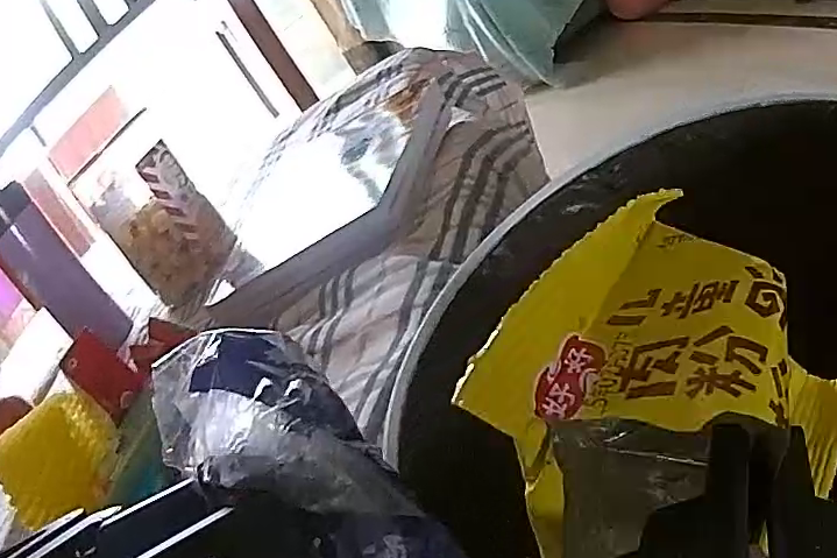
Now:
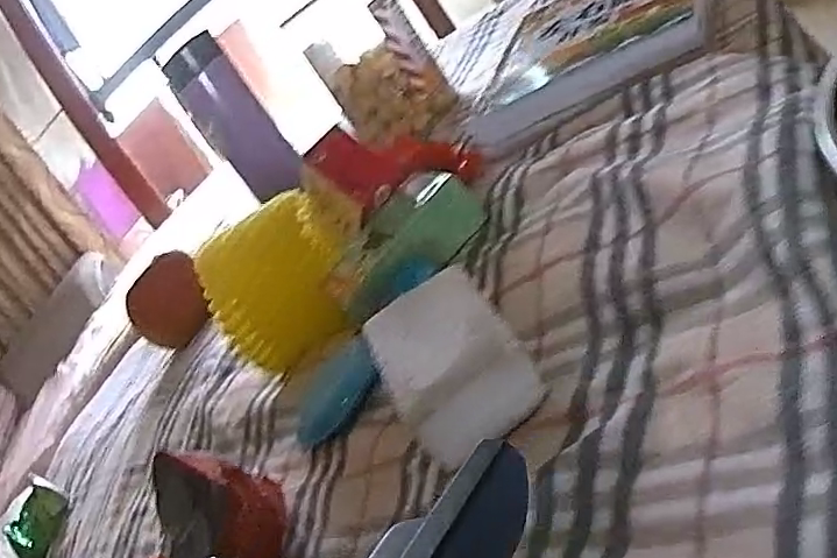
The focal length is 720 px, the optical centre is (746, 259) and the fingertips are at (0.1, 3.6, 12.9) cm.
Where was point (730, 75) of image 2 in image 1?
[392, 285]
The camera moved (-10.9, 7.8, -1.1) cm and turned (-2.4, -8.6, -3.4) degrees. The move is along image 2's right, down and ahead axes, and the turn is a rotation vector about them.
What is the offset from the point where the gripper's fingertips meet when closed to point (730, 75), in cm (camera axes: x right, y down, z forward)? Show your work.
Same point in image 1: (392, 285)
Lens distortion: too large to triangulate
Depth ~ 33.5 cm
Right of the camera ~ -0.8 cm
Down from the camera ~ -8.8 cm
Offset = (right, down, depth) - fingertips = (-0.8, -8.8, 33.5) - (0.1, 3.6, 12.9) = (-0.9, -12.4, 20.6) cm
Would the fingertips close on that exact spot? no
